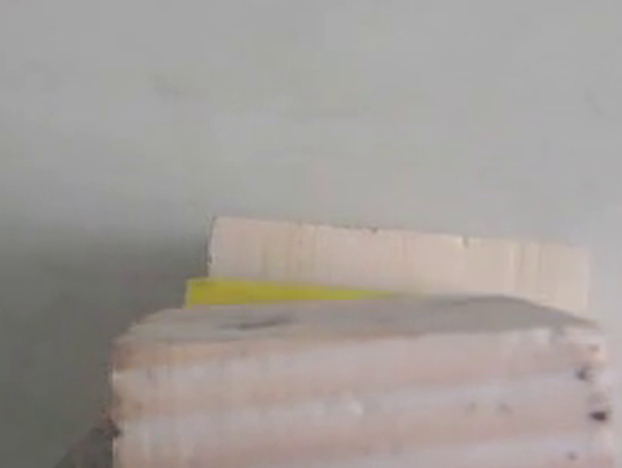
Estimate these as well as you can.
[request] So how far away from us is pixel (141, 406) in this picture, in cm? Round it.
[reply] 11 cm.
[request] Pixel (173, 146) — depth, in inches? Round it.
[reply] 13 in.
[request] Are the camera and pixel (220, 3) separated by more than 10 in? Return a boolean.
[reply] True
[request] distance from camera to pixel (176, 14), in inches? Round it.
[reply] 13 in.
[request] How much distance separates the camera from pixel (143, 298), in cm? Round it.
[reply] 33 cm.
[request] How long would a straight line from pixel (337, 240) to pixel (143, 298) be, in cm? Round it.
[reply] 11 cm.
